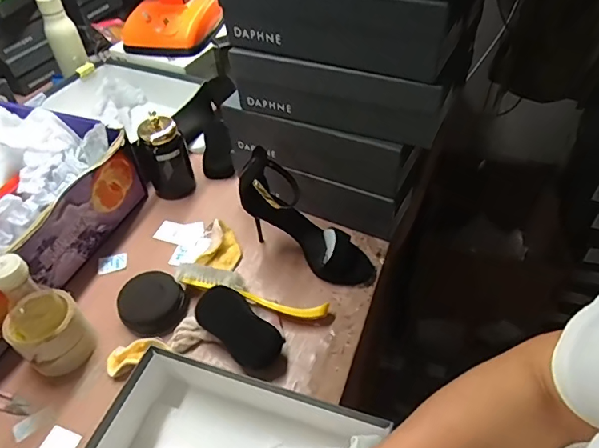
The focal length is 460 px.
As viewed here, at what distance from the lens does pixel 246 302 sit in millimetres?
651

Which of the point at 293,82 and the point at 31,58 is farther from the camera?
the point at 31,58

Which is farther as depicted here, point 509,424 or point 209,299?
point 209,299

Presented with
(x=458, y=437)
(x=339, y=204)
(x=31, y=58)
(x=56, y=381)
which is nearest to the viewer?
(x=458, y=437)

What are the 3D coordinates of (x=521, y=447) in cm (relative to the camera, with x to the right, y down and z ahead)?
(16.7, 16.9, 35.0)

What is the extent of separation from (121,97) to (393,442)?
3.064ft

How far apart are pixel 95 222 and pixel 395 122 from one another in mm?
493

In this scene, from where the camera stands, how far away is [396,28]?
20.35 inches

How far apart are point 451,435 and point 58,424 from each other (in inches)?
19.41

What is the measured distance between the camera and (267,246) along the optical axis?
76.7 centimetres

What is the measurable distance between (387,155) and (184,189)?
1.312 feet

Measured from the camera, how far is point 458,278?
1.225 m

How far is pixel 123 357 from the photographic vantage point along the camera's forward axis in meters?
0.617

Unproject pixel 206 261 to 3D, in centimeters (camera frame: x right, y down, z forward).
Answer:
(-14.6, 5.8, 72.5)

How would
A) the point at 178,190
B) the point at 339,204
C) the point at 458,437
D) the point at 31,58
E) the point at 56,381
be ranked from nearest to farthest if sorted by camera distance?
1. the point at 458,437
2. the point at 56,381
3. the point at 339,204
4. the point at 178,190
5. the point at 31,58

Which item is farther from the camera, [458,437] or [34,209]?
[34,209]

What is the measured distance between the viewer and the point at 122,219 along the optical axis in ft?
2.629

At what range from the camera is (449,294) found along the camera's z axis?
49.29 inches

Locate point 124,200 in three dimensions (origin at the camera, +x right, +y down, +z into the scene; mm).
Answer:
(-298, -40, 792)

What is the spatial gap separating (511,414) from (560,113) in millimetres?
1042

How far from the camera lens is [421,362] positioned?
4.328ft

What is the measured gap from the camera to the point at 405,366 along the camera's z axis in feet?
4.337

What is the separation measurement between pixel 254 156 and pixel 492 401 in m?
0.429
